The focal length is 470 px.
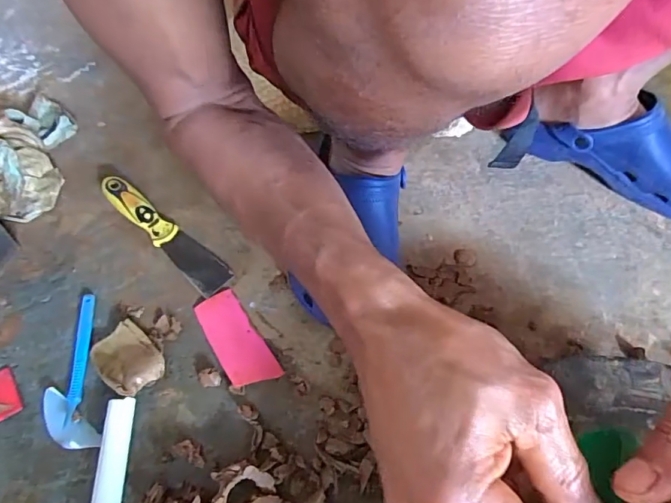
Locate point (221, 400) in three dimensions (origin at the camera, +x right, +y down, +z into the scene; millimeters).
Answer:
(-106, 139, 427)

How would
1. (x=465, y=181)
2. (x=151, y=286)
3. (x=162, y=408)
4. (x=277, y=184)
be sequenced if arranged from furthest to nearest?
(x=465, y=181) → (x=151, y=286) → (x=162, y=408) → (x=277, y=184)

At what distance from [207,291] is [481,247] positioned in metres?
0.304

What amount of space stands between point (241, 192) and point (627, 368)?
0.318m

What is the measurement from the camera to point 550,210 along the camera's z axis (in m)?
0.566

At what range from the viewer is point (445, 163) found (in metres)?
0.603

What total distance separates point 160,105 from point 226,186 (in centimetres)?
7.2

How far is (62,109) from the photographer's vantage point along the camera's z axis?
60.7 cm

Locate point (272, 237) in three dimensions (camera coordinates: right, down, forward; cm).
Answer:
(-3.8, -0.8, 28.1)

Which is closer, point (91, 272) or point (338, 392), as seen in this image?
point (338, 392)

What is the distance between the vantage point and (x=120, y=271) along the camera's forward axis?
1.647ft

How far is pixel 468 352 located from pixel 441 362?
1.2 centimetres

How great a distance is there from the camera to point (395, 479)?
18.9 centimetres

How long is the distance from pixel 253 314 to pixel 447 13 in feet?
1.273

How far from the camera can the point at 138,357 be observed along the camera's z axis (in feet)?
1.430

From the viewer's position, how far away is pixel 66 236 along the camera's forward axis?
524 millimetres

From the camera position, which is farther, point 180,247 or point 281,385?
point 180,247

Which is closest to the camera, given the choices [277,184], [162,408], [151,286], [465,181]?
[277,184]

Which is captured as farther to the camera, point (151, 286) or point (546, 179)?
point (546, 179)

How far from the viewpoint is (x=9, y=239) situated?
48.9cm

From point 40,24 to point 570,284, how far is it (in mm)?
817

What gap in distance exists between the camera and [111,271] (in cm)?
50.2

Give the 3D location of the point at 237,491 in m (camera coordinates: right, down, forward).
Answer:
(-0.080, 0.196, 0.372)
